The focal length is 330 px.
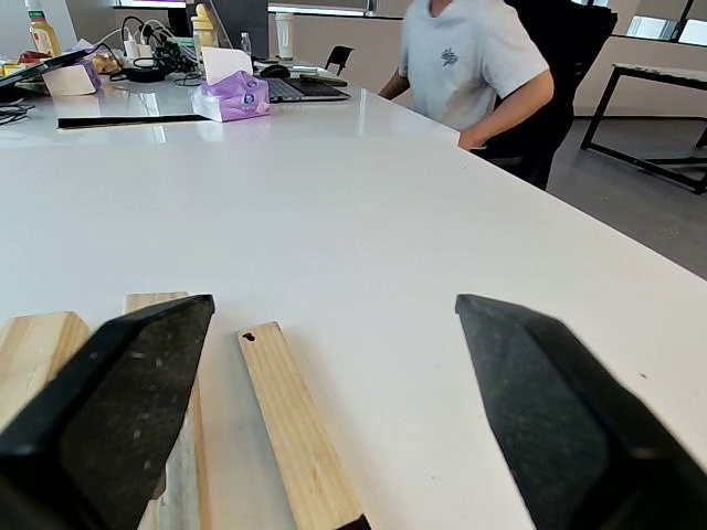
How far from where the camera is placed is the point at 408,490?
0.446 ft

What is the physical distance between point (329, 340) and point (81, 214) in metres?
0.280

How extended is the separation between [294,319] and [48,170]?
0.403 meters

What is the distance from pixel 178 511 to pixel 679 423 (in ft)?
0.751

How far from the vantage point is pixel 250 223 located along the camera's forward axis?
1.031 ft

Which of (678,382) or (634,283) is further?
(634,283)

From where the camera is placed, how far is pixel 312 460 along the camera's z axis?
13.6 centimetres

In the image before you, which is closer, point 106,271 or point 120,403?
point 120,403

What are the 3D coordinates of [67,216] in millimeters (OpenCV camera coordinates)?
(-258, -62, 310)

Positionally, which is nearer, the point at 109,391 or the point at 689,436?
the point at 109,391

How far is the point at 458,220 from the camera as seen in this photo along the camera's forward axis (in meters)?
0.330

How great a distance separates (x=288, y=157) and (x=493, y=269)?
1.070 ft

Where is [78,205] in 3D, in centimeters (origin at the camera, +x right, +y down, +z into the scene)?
(-26.1, -7.6, 32.6)

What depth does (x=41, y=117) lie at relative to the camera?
59.2cm

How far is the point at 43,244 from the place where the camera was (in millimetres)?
271

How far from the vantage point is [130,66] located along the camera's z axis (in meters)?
1.051

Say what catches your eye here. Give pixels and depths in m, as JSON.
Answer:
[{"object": "thin crossbar", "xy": [293, 431], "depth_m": 0.145}]

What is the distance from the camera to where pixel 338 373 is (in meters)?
0.181
